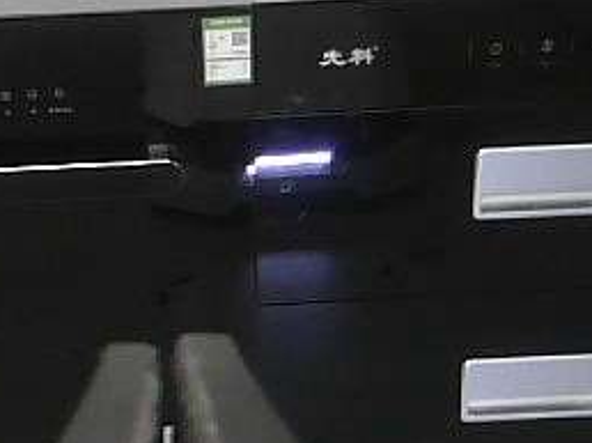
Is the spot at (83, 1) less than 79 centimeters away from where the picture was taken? No.
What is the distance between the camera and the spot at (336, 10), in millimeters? Around 1011 millimeters.
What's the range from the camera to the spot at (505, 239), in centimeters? It's about 114.3 centimeters away.
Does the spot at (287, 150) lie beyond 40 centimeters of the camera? Yes.
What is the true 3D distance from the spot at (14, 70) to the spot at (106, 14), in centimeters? Just about 9.9 centimeters.
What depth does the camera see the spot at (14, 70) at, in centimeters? 100.7 centimeters, roughly.
